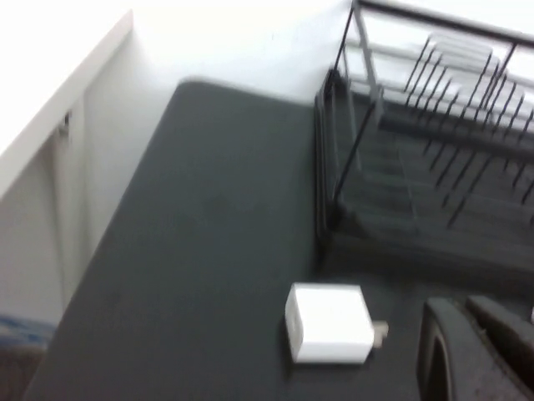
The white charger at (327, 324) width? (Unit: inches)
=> 2.3 in.
